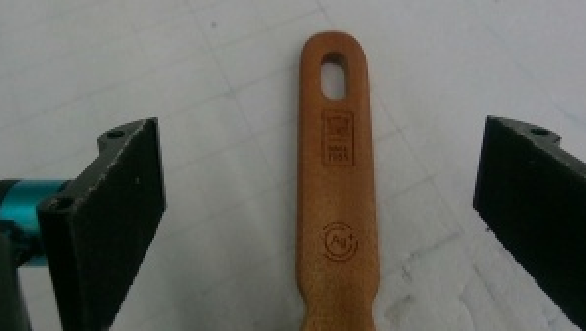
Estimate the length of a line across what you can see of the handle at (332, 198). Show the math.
Physical size ~ 2.4 cm
Endpoints: (297, 198), (375, 198)
Size in pixels = 375 - 297 = 78 px
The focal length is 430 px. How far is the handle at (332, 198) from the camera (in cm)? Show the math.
Distance = focal length * physical size / size in pixels = 430 * 2.4 / 78 = 13.2 cm
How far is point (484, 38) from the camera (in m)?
0.172
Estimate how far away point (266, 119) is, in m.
0.152
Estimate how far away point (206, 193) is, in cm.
14.1
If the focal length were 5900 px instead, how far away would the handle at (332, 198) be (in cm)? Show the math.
Distance = focal length * physical size / size in pixels = 5900 * 2.4 / 78 = 181.5 cm
